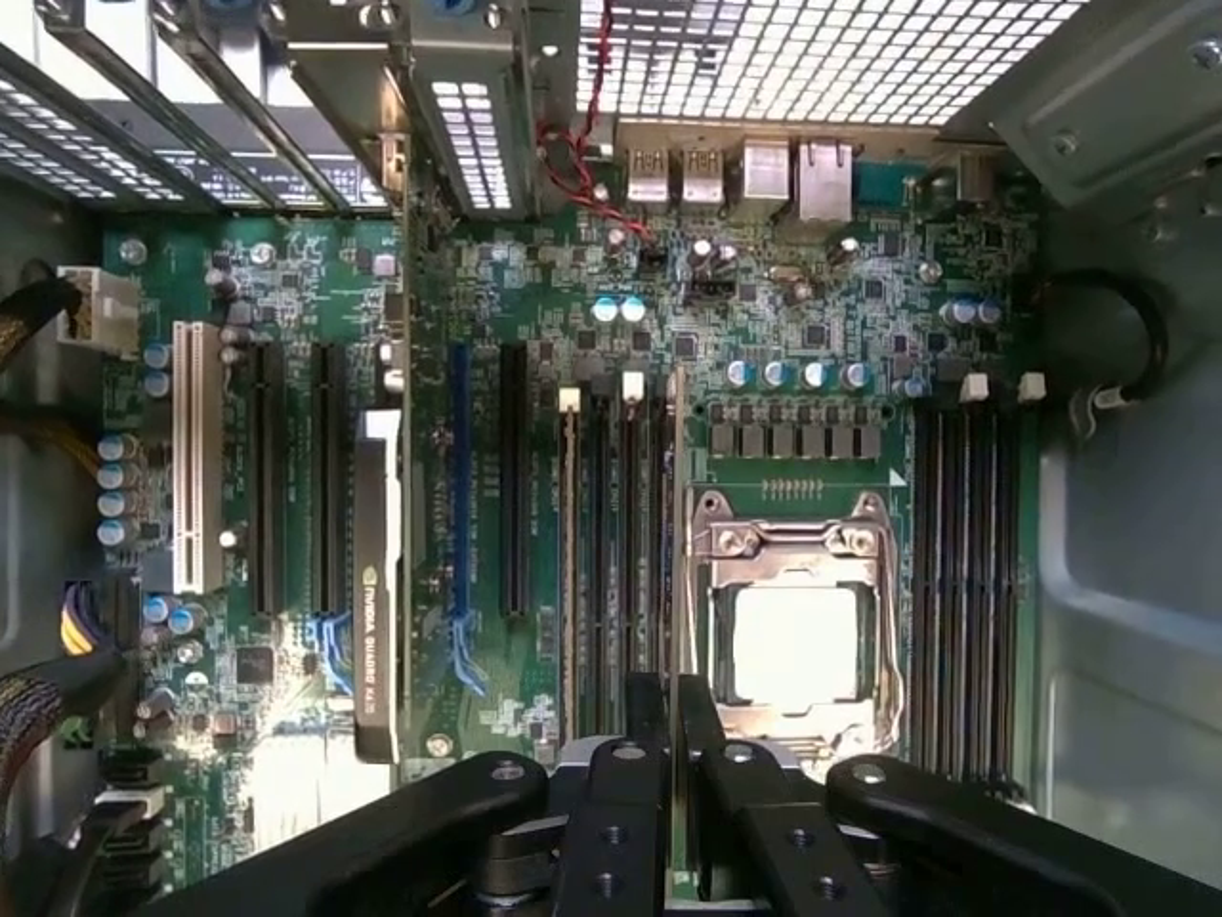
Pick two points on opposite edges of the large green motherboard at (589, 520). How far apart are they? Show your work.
Physical size ≈ 27.3 cm
Edge pixels: (109, 556), (913, 496)
Size in the image = √((913 - 109)² + (556 - 496)²) = 806 px
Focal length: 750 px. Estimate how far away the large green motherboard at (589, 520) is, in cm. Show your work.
Distance from the camera = focal length · physical size / size in the image = 750 · 27.3 / 806 = 25.4 cm
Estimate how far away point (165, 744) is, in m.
0.249
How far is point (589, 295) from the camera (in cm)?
25.6
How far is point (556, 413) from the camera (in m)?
0.256
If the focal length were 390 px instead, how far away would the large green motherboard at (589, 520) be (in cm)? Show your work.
Distance from the camera = focal length · physical size / size in the image = 390 · 27.3 / 806 = 13.2 cm
